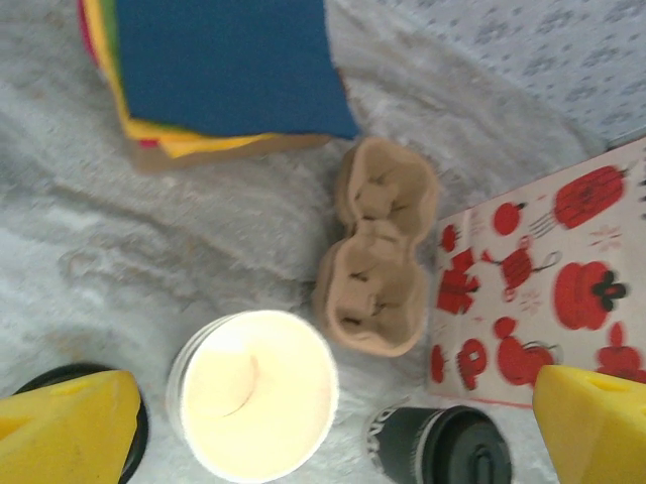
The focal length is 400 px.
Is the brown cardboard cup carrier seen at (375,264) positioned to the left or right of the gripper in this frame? Right
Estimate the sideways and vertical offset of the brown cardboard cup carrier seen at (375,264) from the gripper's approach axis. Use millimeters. Right: 43 millimeters and down: 116 millimeters
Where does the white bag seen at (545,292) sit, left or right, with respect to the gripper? Right
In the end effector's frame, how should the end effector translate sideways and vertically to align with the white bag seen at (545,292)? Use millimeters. Right: 179 millimeters and down: 109 millimeters
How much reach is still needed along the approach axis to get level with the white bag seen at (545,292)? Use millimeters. 214 millimeters
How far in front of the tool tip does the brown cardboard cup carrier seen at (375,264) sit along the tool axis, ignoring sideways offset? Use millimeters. 275 millimeters
